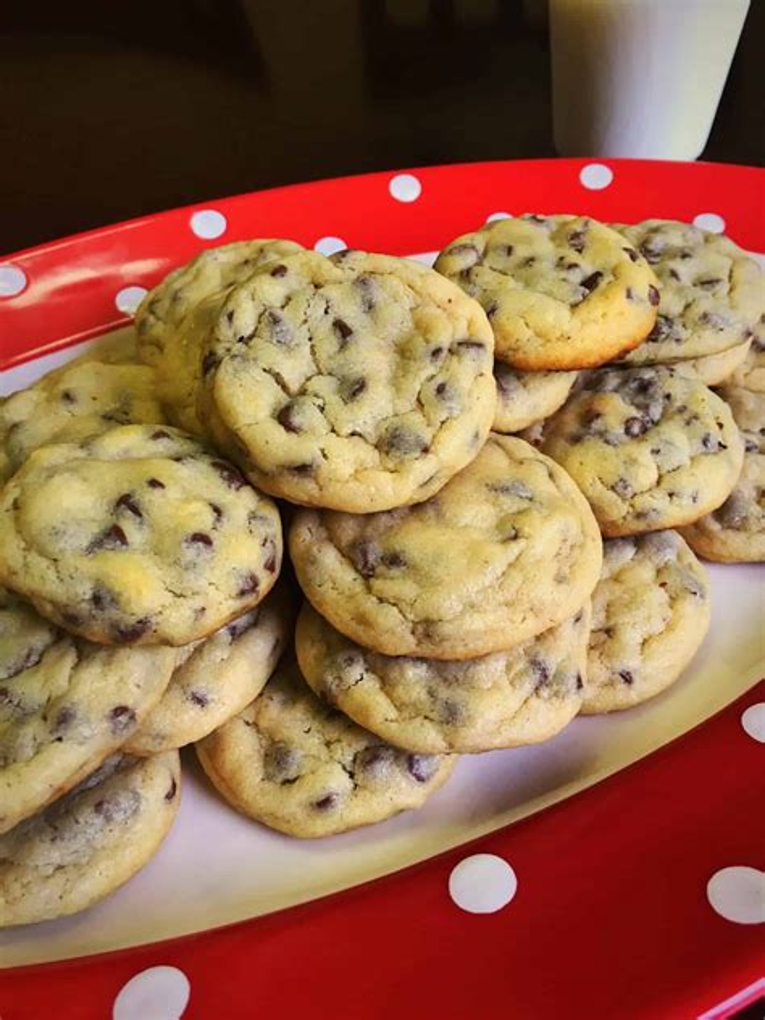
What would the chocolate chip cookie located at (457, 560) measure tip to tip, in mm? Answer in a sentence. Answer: The estimate for the length of the chocolate chip cookie located at (457, 560) is 72 mm.
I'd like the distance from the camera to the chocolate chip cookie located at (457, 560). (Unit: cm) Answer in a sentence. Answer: The distance between the lens and the chocolate chip cookie located at (457, 560) is 37.2 cm.
